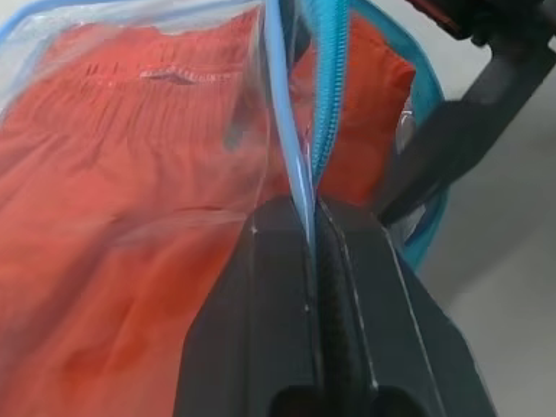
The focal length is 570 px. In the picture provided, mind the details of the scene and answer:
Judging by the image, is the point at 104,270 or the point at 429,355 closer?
the point at 429,355

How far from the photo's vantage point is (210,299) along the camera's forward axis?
0.227ft

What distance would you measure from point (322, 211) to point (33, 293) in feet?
0.325

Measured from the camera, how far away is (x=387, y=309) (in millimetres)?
66

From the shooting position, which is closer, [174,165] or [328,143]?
[328,143]

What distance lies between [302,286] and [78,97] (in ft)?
0.506

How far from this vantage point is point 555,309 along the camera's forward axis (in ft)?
0.546

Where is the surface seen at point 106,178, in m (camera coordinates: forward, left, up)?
(0.171, 0.052, 0.009)

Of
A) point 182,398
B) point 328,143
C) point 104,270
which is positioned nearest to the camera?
point 182,398

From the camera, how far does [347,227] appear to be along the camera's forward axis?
0.076 metres

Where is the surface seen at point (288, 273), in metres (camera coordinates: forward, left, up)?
(0.069, -0.001, -0.008)

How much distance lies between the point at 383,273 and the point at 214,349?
2.2 centimetres

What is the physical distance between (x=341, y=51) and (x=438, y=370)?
5.5 centimetres

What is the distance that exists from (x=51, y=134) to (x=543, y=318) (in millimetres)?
163

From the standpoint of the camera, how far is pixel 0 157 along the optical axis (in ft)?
0.614

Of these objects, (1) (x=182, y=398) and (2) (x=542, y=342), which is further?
(2) (x=542, y=342)

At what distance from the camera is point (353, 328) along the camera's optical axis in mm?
65

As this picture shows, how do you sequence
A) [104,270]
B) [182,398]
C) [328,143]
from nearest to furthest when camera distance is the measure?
[182,398], [328,143], [104,270]

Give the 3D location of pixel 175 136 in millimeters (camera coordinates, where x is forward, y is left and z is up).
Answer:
(177, 32, 23)

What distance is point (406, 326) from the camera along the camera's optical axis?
6.5cm

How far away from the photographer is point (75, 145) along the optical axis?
0.183m

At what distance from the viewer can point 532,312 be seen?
0.167 m

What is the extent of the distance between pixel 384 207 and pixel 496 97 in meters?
0.045
